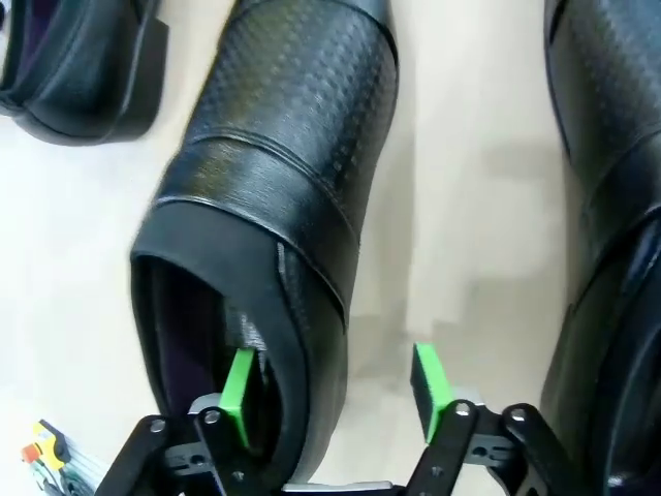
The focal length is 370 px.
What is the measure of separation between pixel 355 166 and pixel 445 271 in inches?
2.71

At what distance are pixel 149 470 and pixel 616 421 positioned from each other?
13.0cm

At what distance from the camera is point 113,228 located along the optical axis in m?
0.228

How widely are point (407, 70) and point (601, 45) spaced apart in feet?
0.292

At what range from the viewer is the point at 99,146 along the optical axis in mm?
223

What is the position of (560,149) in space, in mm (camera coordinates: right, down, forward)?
(102, -47, 140)

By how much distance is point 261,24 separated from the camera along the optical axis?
12.5 cm

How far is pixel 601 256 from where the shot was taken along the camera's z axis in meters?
0.087

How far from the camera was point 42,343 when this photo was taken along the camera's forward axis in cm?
29.2

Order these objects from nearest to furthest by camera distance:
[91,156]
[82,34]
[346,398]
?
[82,34]
[346,398]
[91,156]

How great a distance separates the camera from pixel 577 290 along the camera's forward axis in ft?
0.480

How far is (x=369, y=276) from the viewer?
17.7 centimetres

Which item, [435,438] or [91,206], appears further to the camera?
[91,206]

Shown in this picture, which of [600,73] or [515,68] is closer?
[600,73]

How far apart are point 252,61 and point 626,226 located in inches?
5.13

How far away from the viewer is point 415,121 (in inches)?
6.25

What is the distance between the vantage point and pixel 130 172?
21.5 cm

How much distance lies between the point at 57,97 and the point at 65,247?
0.523 ft

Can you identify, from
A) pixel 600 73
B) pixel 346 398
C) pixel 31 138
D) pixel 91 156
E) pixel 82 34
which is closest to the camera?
pixel 600 73

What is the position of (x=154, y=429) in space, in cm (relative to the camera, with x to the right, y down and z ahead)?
(-5.4, 5.3, 9.8)

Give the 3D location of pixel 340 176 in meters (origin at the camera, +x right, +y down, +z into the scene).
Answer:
(0.004, -0.026, 0.122)

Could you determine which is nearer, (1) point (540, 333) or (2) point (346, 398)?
(1) point (540, 333)

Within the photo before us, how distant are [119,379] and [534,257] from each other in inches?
11.58
